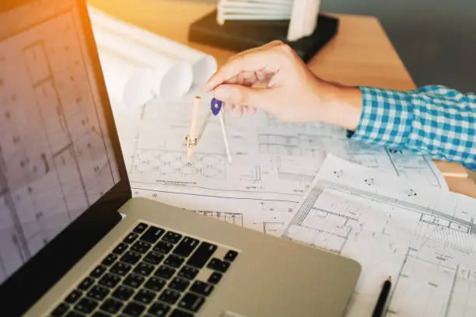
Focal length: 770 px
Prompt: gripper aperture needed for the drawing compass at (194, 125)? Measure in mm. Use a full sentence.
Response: In reality, the drawing compass at (194, 125) is 50 mm wide.

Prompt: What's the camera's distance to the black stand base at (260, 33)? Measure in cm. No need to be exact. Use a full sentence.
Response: Measured from the camera, the black stand base at (260, 33) is 132 cm away.

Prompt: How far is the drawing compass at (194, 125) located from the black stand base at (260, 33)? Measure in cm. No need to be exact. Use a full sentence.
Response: The direct distance between the drawing compass at (194, 125) and the black stand base at (260, 33) works out to 36 cm.

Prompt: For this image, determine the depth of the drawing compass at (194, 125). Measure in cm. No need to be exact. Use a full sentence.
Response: The z-distance from the camera to the drawing compass at (194, 125) is 102 cm.

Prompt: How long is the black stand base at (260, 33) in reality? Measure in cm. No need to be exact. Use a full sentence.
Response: The actual length of the black stand base at (260, 33) is close to 25 cm.

